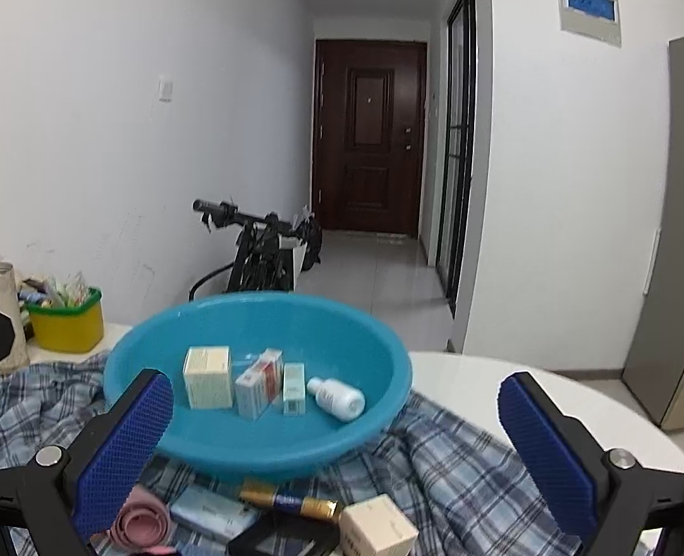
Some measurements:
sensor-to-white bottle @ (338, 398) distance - 43.5 cm
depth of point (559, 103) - 130.3 cm
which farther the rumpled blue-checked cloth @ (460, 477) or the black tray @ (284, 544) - the rumpled blue-checked cloth
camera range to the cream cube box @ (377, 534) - 25.0 cm
